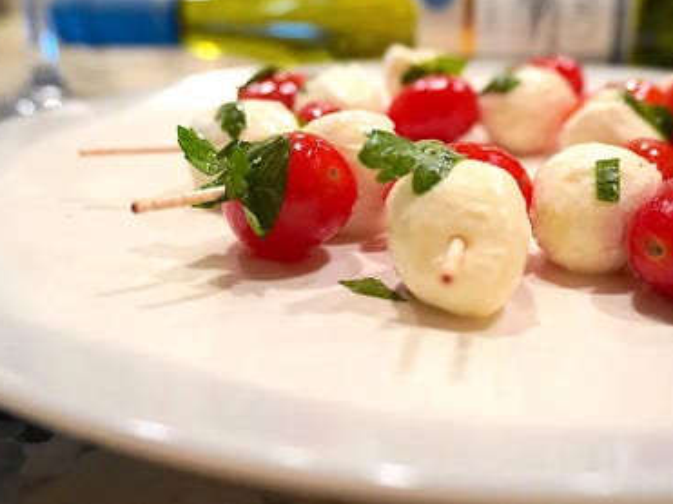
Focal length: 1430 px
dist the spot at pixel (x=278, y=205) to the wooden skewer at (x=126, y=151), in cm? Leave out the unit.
7.4
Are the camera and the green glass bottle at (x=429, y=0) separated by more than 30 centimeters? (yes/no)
Yes
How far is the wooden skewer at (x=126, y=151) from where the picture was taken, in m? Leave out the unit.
0.404
